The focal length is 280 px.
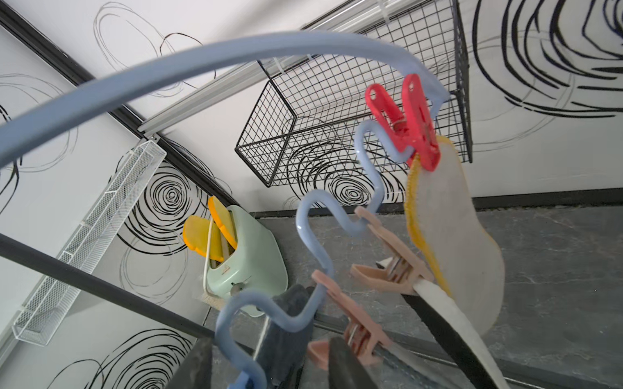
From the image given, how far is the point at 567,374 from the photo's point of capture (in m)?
0.391

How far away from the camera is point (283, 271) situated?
0.665 metres

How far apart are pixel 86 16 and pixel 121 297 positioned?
508 mm

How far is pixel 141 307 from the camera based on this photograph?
1.000 ft

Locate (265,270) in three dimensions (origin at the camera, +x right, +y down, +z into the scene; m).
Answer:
(-0.109, 0.159, 0.610)

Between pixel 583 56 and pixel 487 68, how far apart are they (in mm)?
93

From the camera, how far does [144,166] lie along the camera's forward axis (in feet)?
2.067

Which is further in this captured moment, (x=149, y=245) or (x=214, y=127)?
(x=149, y=245)

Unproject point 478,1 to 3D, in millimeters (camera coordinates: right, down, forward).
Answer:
(191, -212, 353)

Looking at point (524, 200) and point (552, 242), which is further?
point (524, 200)

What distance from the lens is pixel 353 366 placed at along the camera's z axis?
8.1cm

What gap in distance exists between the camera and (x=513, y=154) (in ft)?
1.677

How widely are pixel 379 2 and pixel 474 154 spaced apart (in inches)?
12.65

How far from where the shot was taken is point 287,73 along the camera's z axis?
1.441ft

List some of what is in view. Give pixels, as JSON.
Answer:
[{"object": "yellow-edged insole", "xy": [456, 242]}, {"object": "red peg", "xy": [405, 123]}]

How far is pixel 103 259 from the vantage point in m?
0.614

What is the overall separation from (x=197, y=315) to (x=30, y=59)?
29.32 inches

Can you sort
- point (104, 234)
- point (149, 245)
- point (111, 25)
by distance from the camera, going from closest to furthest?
point (111, 25), point (104, 234), point (149, 245)
